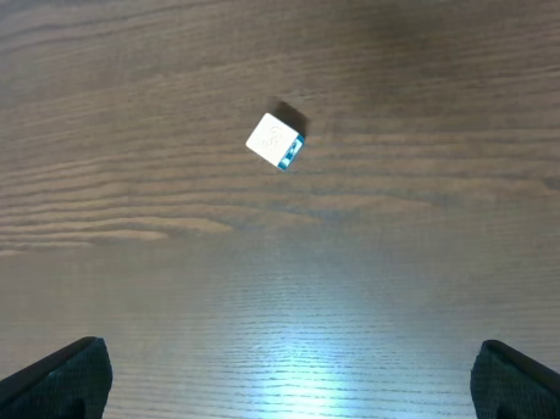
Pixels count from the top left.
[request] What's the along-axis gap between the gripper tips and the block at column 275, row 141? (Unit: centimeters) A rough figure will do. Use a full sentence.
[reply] Along the gripper's pointing direction, the block at column 275, row 141 lies ahead of the fingertips by 22 cm.
